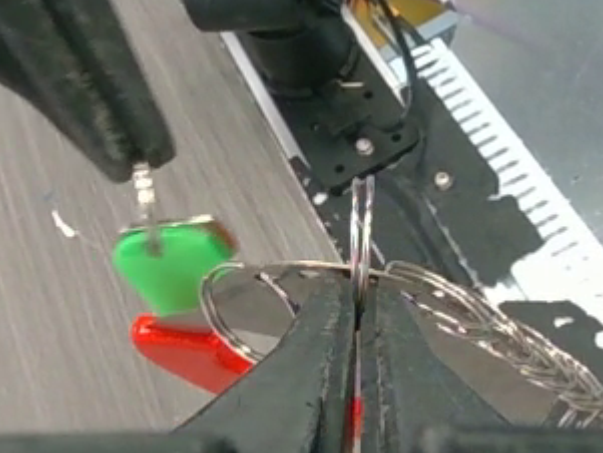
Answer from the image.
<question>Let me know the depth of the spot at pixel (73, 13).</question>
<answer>~158 mm.</answer>
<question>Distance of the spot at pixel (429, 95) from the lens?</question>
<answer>~550 mm.</answer>
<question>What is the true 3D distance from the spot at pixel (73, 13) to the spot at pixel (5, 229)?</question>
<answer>~473 mm.</answer>
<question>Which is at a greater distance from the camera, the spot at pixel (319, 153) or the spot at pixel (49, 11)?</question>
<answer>The spot at pixel (319, 153).</answer>
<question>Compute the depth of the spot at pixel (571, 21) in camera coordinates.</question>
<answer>~548 mm.</answer>
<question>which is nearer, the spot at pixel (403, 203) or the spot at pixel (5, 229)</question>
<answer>The spot at pixel (403, 203).</answer>
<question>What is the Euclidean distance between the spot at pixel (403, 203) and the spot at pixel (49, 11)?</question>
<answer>~378 mm.</answer>
